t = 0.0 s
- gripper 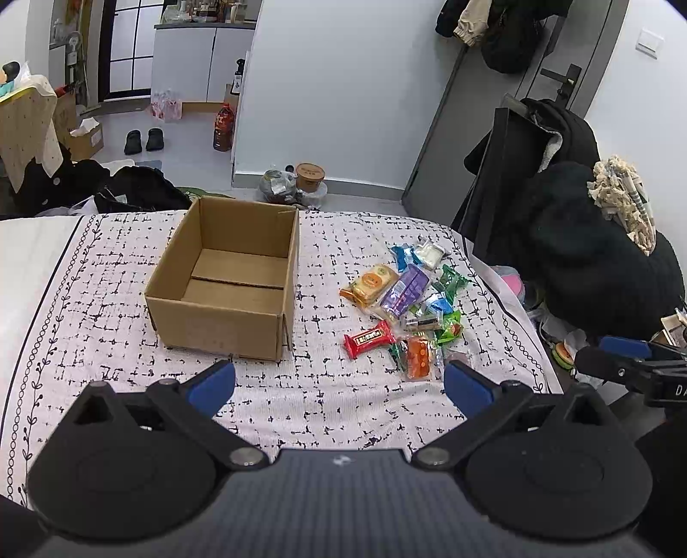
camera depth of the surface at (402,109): 1.415 m
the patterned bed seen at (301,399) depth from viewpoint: 0.357 m
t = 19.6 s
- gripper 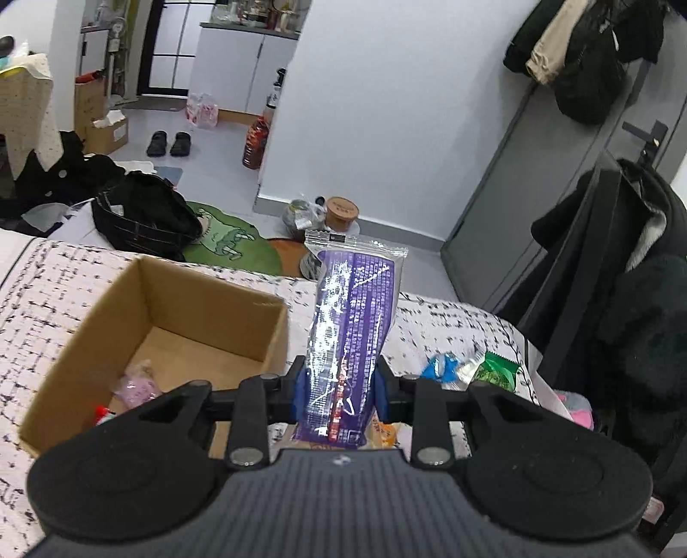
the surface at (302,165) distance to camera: 1.289 m
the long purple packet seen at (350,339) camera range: 0.135 m
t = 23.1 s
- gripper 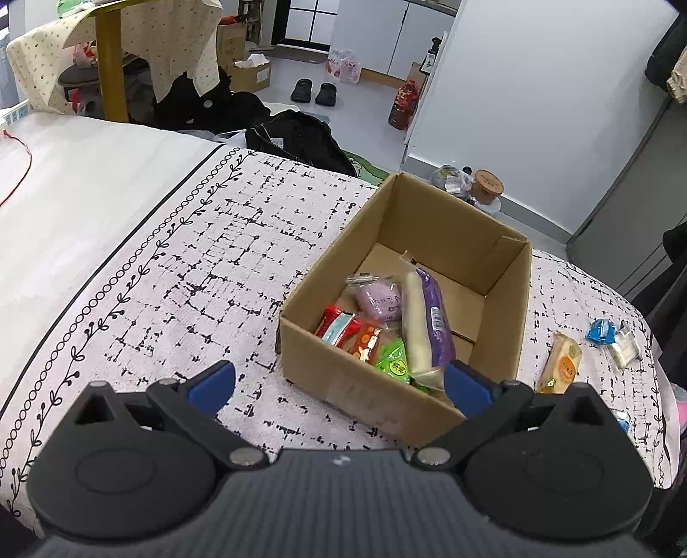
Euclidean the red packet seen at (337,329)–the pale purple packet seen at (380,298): 0.053 m
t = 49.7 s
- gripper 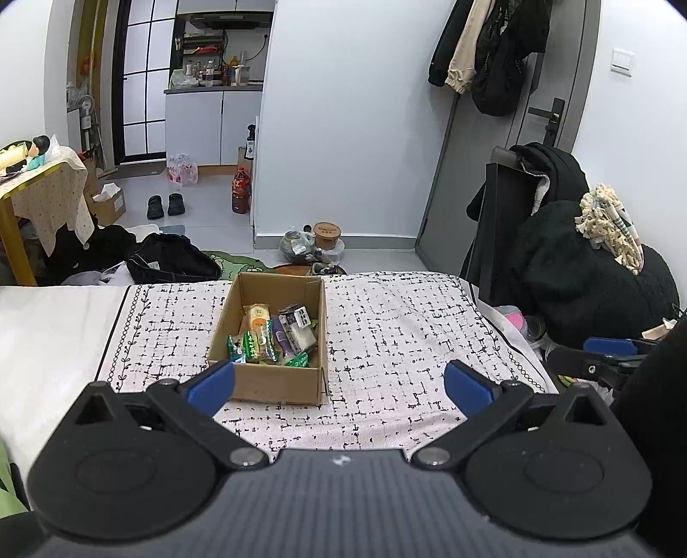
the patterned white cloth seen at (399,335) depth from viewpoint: 0.627 m
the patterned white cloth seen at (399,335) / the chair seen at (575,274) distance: 0.401 m
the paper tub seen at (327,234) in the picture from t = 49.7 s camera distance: 1.606 m
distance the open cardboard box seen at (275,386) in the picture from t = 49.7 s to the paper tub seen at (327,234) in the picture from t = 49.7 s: 1.244 m
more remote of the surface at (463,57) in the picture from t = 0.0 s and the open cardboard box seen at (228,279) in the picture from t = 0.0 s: The surface at (463,57) in the picture from t = 0.0 s
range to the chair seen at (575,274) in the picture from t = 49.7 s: 0.538 m
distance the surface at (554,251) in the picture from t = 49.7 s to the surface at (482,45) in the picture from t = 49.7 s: 1.000 m
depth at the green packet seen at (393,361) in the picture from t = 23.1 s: 0.251 m
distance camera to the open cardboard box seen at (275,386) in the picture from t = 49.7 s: 0.431 m
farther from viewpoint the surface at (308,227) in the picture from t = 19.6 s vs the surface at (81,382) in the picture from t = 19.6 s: The surface at (308,227) in the picture from t = 19.6 s
